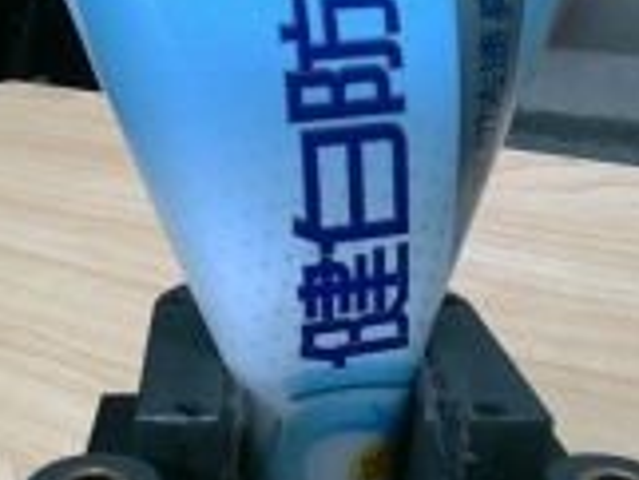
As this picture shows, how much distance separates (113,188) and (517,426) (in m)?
0.387

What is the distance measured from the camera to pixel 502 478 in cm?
7.6

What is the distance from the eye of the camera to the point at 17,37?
60.98 inches

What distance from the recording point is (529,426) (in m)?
0.076

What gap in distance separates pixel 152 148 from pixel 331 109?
0.016m

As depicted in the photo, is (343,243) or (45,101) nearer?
(343,243)

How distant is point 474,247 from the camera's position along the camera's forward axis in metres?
0.365

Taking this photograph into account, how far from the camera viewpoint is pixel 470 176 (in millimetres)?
78

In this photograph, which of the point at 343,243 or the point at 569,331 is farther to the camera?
the point at 569,331

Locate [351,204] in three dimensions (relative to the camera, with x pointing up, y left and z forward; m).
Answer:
(0.003, -0.003, 0.075)

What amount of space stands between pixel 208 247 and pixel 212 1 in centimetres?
2.1

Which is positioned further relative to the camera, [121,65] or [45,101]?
[45,101]

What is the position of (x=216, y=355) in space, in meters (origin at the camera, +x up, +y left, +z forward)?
(-0.012, 0.010, 0.085)

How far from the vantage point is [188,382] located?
80mm

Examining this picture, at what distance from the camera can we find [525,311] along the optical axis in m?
0.333

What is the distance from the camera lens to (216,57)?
0.231ft
